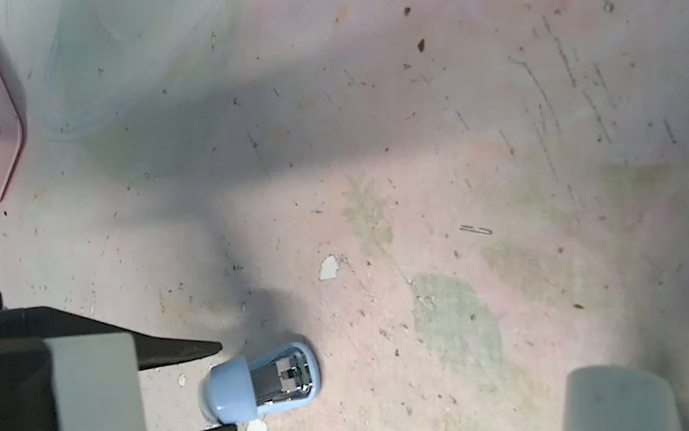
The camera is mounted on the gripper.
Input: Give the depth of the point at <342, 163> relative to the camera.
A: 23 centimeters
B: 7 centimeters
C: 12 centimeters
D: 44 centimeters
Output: A: 23 centimeters
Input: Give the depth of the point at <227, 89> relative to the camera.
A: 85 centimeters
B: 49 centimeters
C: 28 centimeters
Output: C: 28 centimeters
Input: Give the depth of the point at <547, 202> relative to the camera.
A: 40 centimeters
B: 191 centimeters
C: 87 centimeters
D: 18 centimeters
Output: D: 18 centimeters
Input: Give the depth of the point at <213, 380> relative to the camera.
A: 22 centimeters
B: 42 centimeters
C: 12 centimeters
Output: A: 22 centimeters
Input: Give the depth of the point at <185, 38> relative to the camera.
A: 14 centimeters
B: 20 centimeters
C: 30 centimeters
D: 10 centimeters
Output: C: 30 centimeters
